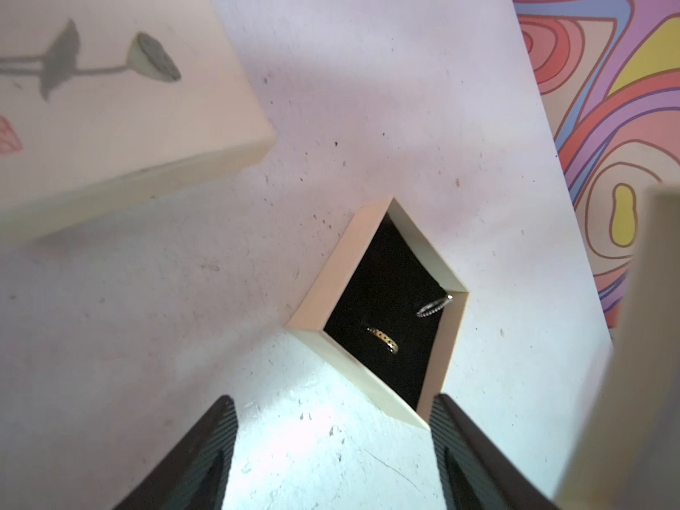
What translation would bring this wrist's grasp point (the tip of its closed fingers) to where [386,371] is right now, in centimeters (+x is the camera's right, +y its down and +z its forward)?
(2.6, 0.8, 5.6)

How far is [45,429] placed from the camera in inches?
3.54

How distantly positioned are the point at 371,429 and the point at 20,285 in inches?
6.57

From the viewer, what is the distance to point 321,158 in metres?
0.174

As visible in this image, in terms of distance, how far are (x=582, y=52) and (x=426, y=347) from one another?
554mm

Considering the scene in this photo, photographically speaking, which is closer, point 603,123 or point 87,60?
point 87,60

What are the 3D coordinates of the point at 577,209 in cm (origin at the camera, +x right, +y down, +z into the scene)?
(41.2, -7.4, 50.5)

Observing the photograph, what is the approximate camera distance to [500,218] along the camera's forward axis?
305 millimetres

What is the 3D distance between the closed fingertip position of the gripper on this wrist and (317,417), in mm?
59

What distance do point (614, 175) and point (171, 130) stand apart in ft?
2.018

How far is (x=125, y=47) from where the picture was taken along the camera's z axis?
8.7cm

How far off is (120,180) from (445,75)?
302 mm

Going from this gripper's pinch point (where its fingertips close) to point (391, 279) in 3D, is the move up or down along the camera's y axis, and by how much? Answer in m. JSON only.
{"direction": "up", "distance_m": 0.036}

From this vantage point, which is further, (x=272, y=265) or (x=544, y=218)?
(x=544, y=218)

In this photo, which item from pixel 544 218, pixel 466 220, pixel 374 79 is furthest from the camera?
pixel 544 218

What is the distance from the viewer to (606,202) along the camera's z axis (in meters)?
0.474

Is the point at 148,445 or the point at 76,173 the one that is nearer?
the point at 76,173

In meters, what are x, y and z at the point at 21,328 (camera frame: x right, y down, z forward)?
(-0.103, 0.022, 0.090)

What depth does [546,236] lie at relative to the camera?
1.224 ft

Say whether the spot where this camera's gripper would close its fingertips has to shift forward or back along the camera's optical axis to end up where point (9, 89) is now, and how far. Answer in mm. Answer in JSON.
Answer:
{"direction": "back", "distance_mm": 26}

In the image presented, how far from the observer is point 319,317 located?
0.128 meters

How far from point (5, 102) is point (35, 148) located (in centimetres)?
1.2

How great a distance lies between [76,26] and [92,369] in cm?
10.3

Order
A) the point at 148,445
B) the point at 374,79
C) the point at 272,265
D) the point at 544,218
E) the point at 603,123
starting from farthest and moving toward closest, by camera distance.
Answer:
the point at 603,123, the point at 544,218, the point at 374,79, the point at 272,265, the point at 148,445

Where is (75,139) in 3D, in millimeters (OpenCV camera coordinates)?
(-73, -30, 77)

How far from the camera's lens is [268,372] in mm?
135

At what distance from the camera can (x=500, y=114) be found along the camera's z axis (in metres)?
0.348
